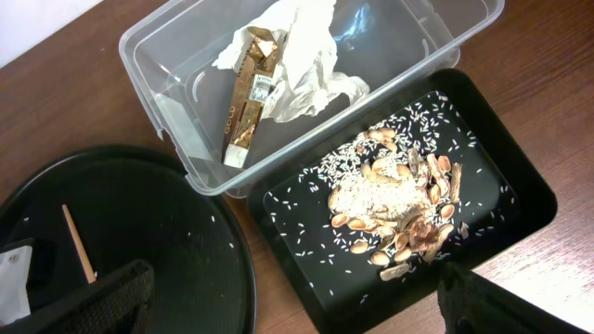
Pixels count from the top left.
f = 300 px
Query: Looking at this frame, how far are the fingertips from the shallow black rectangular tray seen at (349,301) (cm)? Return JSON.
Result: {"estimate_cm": 27.6}
